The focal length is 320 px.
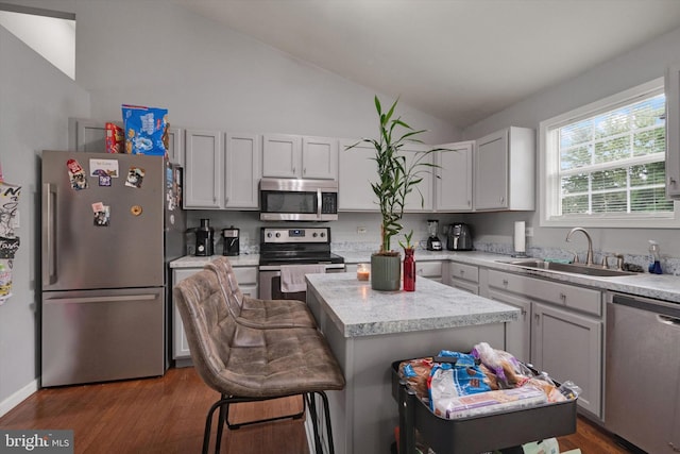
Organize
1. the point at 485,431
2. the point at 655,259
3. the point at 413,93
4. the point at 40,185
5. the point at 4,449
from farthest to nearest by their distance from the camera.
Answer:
the point at 413,93, the point at 40,185, the point at 655,259, the point at 4,449, the point at 485,431

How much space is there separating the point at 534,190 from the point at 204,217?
3.36 metres

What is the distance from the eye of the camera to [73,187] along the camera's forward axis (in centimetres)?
242

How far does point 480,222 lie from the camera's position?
12.9 ft

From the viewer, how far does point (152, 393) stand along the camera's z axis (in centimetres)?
235

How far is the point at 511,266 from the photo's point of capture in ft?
8.46

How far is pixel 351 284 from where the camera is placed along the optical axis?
5.56 ft

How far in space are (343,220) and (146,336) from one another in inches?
87.8

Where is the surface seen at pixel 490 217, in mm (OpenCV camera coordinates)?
(1760, -112, 3762)

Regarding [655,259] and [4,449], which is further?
[655,259]

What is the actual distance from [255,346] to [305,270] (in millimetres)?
1550

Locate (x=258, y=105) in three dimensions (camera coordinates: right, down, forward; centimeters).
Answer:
(-91, -135, 359)

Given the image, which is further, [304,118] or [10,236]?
[304,118]

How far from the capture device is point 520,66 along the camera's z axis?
108 inches

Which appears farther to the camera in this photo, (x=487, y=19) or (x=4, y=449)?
(x=487, y=19)

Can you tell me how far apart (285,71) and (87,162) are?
2.19 meters

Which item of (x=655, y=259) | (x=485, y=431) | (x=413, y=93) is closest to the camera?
(x=485, y=431)

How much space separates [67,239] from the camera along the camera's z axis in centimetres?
242

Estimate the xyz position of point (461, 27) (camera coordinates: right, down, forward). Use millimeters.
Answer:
(940, -1543, 2482)

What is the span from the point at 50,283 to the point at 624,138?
442 cm

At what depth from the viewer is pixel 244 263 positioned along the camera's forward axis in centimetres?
289

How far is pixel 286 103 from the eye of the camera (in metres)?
3.66

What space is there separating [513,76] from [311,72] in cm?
211
